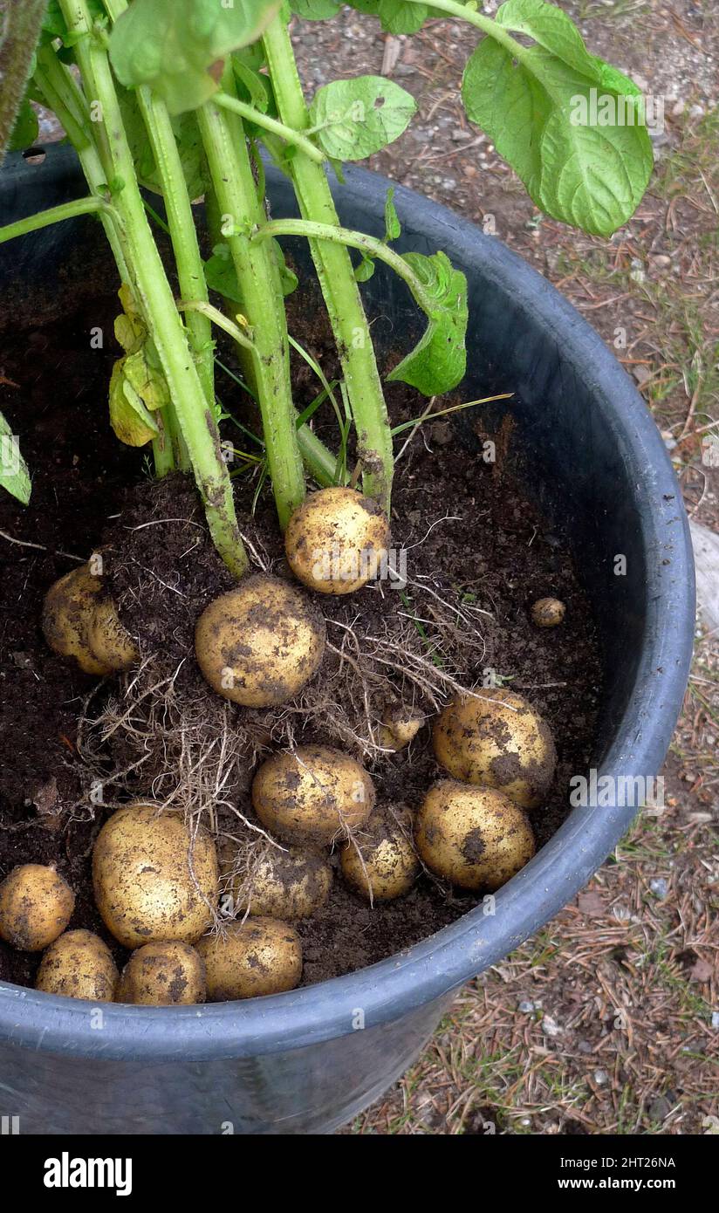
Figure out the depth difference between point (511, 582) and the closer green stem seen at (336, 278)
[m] 0.131 meters
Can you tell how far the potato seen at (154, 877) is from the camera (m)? 0.812 meters
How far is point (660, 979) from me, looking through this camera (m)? 1.086 meters
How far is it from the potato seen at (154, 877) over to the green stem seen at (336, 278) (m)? 0.315 meters
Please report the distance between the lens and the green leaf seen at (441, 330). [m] 0.778 meters
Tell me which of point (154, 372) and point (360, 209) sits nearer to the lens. Point (154, 372)
